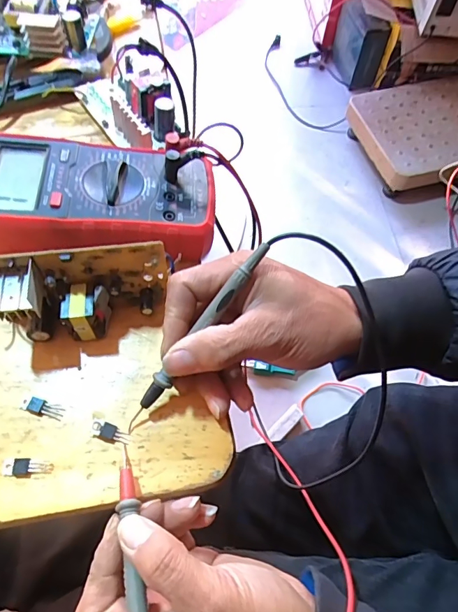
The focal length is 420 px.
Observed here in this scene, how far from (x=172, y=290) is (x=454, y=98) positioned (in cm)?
124.2

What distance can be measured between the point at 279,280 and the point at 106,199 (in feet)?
0.470

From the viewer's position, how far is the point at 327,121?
1.289m

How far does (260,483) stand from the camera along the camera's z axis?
0.433 m

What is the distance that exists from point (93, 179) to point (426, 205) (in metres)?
1.024

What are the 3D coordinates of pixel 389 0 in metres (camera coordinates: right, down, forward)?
(0.428, -0.812, 1.201)

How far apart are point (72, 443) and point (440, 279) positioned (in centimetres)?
27.0

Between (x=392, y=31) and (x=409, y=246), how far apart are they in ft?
2.026

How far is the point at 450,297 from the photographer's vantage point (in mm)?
289

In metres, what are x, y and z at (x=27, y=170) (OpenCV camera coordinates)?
(-0.151, -0.100, 0.321)

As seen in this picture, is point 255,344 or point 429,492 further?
point 429,492

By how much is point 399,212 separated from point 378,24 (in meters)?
0.519

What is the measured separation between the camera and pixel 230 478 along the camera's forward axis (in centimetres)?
44.2

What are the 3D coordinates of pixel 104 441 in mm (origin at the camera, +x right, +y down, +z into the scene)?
(-81, 88, 268)

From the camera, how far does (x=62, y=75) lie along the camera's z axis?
0.421 meters

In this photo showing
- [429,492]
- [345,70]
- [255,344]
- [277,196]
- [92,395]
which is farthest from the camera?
[345,70]

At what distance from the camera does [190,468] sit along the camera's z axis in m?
0.263

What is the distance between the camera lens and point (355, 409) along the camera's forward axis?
465 mm

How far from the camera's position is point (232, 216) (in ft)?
4.055

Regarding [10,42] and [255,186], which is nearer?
[10,42]

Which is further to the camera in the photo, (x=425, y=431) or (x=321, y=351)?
(x=425, y=431)

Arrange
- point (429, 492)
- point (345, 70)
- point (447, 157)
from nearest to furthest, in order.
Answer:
point (429, 492), point (447, 157), point (345, 70)

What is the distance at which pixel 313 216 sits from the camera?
44.43 inches
